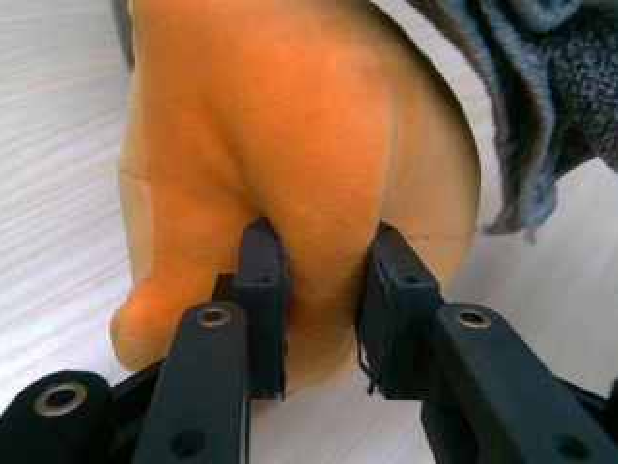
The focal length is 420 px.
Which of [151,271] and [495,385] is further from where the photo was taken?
[151,271]

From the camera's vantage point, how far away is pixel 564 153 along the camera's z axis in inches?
5.44

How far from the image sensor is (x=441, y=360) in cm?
7.1

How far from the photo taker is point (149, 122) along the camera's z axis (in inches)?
3.65

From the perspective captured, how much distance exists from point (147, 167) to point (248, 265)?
3.8 cm

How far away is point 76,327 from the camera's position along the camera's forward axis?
0.538 ft

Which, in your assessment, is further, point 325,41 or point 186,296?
point 186,296

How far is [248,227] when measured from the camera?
0.100 m

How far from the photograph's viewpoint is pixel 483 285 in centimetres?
22.7

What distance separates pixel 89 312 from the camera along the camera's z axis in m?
0.169

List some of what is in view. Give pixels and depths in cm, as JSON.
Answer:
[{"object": "orange plush", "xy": [298, 124], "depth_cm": 10.0}]

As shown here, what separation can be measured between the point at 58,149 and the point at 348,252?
200 mm

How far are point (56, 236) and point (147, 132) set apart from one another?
126mm

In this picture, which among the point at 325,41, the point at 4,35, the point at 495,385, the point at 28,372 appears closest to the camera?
the point at 495,385

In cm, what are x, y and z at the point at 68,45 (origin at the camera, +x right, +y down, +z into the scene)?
(-17.0, -13.1, 28.3)

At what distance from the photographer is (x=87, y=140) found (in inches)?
9.03

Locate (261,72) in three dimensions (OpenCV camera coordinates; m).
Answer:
(-0.010, -0.035, 0.091)
